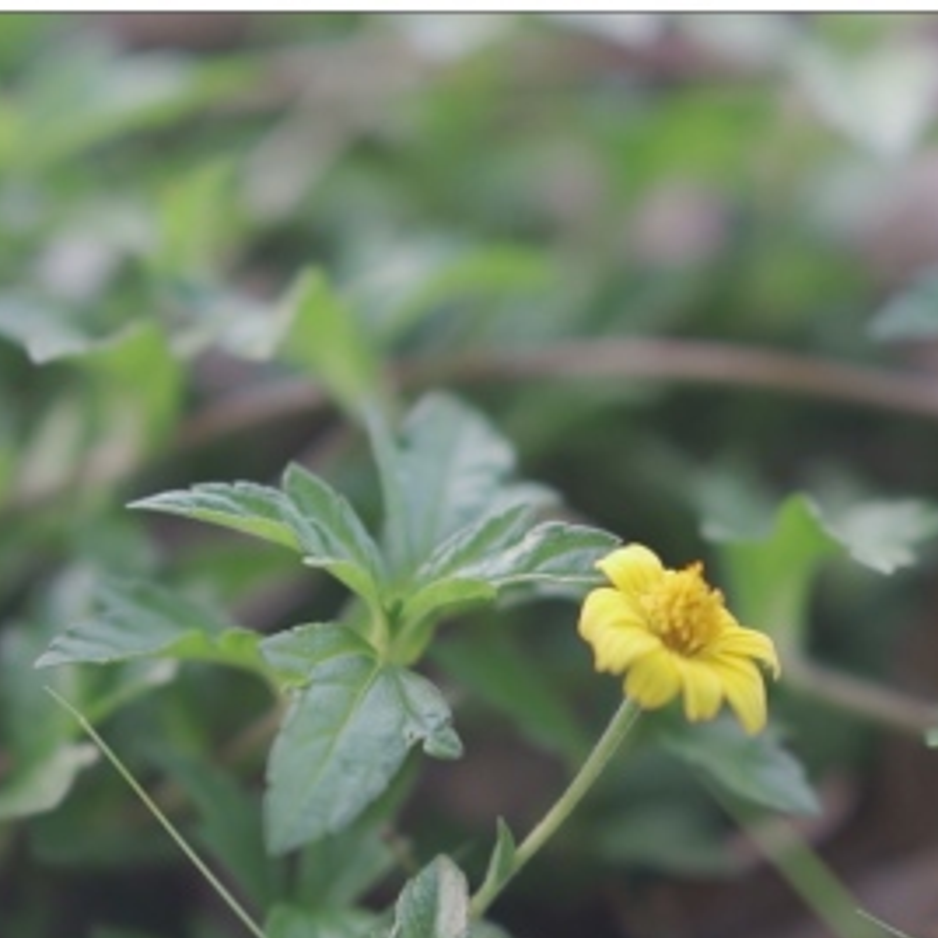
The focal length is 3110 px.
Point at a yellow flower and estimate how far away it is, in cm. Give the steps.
Pixel: (677, 638)
Edges: (600, 568), (764, 705)
Apparent size = sqrt((764 - 600)**2 + (705 - 568)**2) = 214 px
True size ~ 2.4 cm
Depth = focal length * true size / apparent size = 3110 * 2.4 / 214 = 34.9 cm
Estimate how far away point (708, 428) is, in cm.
51.5
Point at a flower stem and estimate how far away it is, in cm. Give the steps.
Pixel: (561, 806)
Edges: (474, 915), (638, 705)
Apparent size = sqrt((638 - 474)**2 + (915 - 705)**2) = 266 px
True size ~ 3.0 cm
Depth = focal length * true size / apparent size = 3110 * 3.0 / 266 = 35.1 cm
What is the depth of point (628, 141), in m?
0.525
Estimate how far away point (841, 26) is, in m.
0.513
